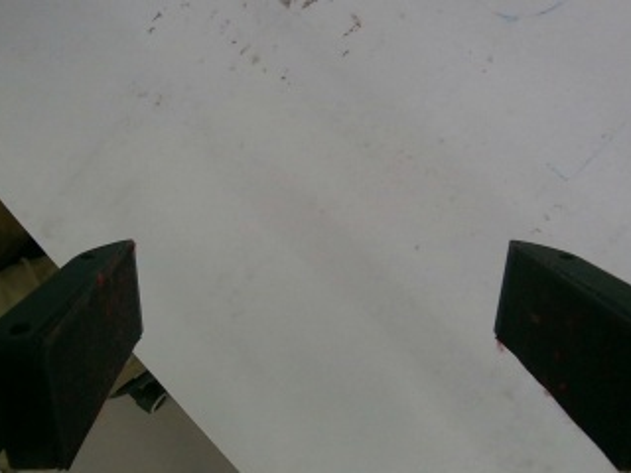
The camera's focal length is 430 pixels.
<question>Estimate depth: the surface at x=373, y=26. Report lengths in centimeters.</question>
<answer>Roughly 28.4cm</answer>
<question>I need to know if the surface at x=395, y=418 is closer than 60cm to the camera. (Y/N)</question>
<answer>Y</answer>
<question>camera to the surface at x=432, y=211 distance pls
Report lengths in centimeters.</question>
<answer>Roughly 27.0cm</answer>
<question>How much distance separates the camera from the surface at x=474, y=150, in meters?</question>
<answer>Roughly 0.273m</answer>
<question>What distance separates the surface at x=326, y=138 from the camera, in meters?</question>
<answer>Roughly 0.278m</answer>
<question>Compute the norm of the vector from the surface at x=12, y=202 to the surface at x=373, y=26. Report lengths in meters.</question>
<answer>Roughly 0.274m</answer>
